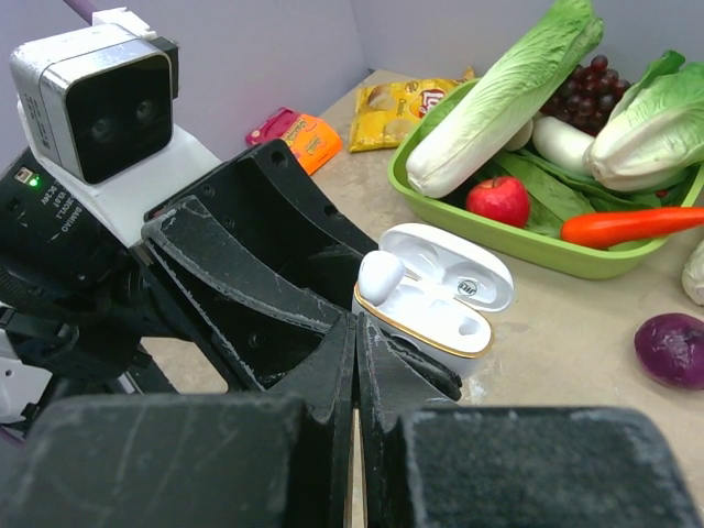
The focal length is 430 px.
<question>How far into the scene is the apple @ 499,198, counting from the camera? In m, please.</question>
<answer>That's 0.513 metres.</answer>
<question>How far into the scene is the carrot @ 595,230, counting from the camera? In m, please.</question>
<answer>That's 0.459 metres.</answer>
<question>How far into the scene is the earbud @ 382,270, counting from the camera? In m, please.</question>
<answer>That's 0.147 metres.</answer>
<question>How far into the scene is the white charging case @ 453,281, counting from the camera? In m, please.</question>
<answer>That's 0.160 metres.</answer>
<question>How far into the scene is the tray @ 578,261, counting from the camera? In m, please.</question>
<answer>That's 0.471 metres.</answer>
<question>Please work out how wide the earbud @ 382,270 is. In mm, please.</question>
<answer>Best guess: 14 millimetres.</answer>
